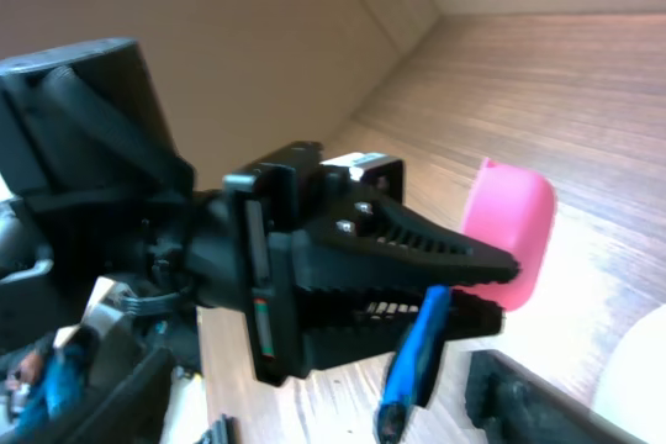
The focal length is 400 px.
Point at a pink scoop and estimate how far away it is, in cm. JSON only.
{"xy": [509, 207], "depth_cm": 16.5}
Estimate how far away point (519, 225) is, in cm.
16.2
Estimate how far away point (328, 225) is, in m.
0.155
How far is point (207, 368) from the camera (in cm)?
70.0
